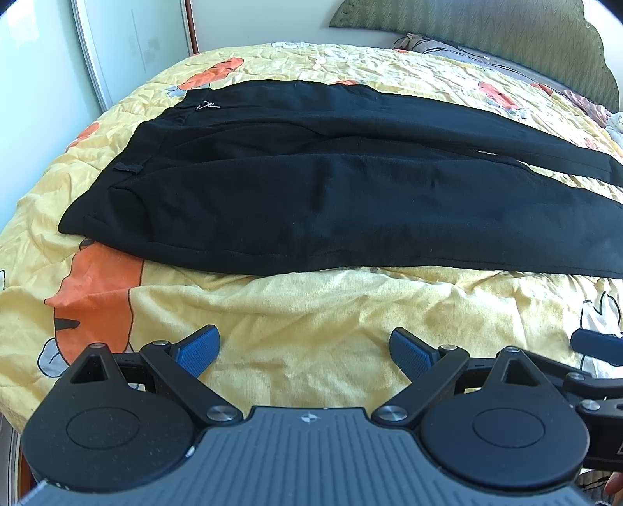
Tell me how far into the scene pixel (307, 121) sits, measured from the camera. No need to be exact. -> I'd estimate 26 cm.
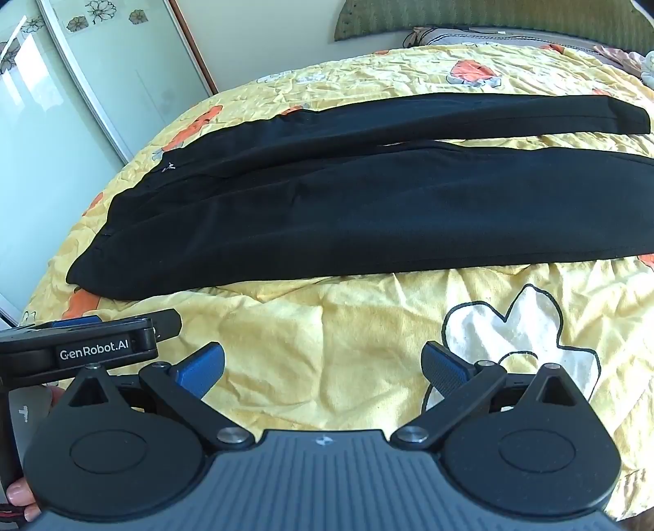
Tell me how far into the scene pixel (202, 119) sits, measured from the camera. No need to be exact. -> I'd estimate 61 cm.
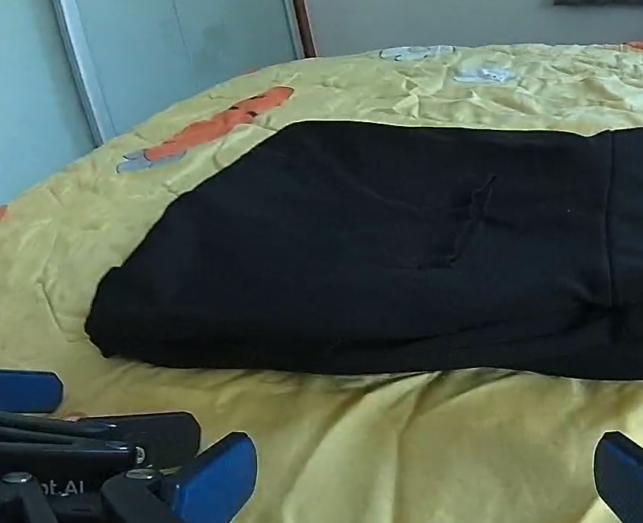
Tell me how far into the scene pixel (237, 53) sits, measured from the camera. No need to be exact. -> I'd estimate 138 cm.
